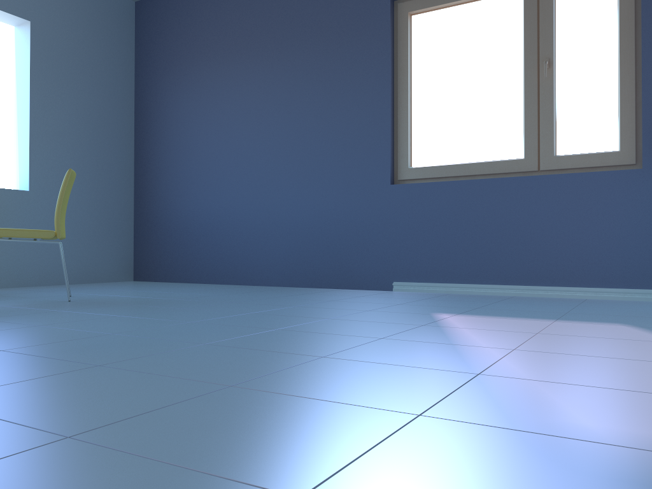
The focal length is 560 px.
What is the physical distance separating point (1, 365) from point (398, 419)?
3.14ft

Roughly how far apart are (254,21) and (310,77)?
0.73 meters

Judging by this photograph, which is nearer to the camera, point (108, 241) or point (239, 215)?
point (239, 215)

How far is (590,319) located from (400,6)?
254cm

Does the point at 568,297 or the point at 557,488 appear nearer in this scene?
the point at 557,488

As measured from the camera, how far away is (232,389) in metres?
1.07

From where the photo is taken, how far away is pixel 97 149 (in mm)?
4709

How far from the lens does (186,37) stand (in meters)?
4.74

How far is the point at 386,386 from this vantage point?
1.10 meters

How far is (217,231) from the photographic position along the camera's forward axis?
179 inches

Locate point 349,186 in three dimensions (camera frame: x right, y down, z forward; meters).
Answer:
(0.16, -0.41, 3.94)

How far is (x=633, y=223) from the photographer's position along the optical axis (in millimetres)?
3062

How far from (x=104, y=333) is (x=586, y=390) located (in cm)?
141

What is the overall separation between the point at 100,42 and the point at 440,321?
13.2 feet

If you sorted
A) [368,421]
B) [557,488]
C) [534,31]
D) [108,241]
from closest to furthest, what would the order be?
1. [557,488]
2. [368,421]
3. [534,31]
4. [108,241]

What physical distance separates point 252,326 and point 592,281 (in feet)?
6.92

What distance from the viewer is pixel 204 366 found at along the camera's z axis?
1.29m

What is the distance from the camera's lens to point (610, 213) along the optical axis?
123 inches

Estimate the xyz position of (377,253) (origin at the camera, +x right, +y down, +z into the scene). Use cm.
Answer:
(35, 6, 383)

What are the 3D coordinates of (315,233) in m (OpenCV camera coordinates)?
(-0.08, -0.08, 4.08)

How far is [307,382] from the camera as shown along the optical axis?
113 centimetres

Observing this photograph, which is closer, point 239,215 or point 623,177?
point 623,177

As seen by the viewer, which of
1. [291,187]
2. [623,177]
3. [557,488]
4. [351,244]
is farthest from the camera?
[291,187]
